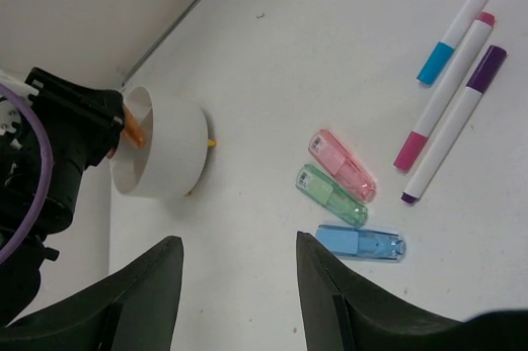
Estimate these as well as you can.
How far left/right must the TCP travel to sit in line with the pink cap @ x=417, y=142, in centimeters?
13.0 centimeters to the right.

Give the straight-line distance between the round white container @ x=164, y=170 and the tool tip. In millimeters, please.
366 millimeters.

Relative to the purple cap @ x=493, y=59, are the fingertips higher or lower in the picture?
Lower.

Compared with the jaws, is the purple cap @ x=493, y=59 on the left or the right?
Right.

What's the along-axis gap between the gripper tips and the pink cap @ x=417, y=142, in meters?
0.141 meters.

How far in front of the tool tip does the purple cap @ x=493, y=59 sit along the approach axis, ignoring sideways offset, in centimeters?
15.8 centimeters.

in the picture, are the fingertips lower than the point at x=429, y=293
No.

